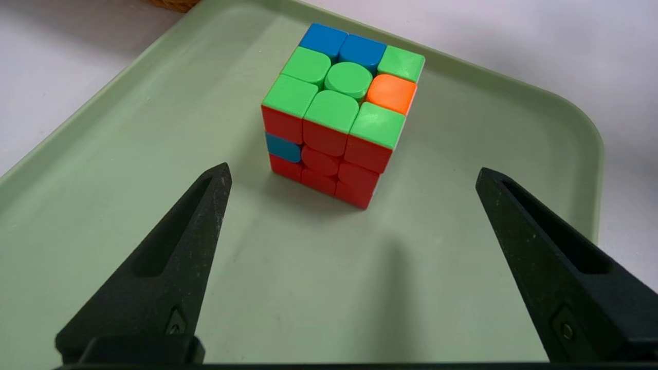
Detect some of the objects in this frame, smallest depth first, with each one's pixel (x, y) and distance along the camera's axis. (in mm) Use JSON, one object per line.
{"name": "rubik's cube", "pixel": [334, 115], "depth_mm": 128}
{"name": "green tray", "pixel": [299, 273], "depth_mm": 156}

